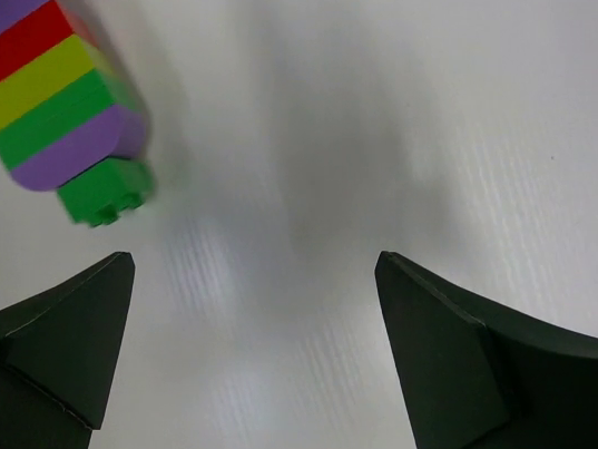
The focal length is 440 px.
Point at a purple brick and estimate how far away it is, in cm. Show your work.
Location: (115, 134)
Edge pixels: (29, 189), (143, 119)
Span in the image = √((143 − 29)² + (189 − 119)²) = 134 px
True span ≈ 6.6 cm
Distance from the camera = focal length × true span ÷ span in the image = 440 × 6.6 ÷ 134 = 21.7 cm
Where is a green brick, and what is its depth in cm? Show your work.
Location: (115, 186)
Edge pixels: (94, 166), (121, 211)
Span in the image = √((121 − 94)² + (211 − 166)²) = 52 px
True span ≈ 2.6 cm
Distance from the camera = focal length × true span ÷ span in the image = 440 × 2.6 ÷ 52 = 22.0 cm
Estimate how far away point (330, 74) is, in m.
0.225
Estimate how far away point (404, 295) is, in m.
0.122
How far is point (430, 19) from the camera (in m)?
0.213
